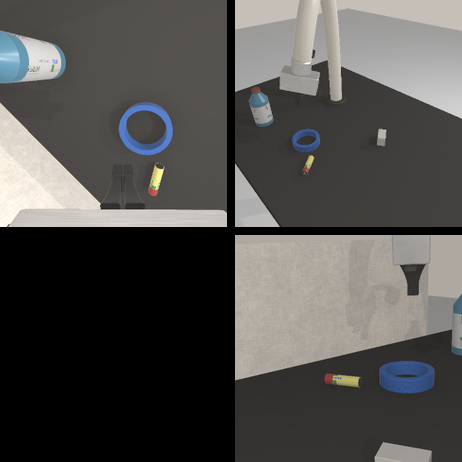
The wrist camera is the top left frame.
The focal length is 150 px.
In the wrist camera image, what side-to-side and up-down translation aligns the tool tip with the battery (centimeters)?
6.5 cm right, 11.2 cm down
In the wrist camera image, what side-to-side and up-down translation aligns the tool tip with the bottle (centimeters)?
14.2 cm left, 11.1 cm up
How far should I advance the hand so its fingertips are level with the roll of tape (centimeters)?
13.8 cm
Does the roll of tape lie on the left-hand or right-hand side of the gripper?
right
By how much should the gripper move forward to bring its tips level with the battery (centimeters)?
12.6 cm
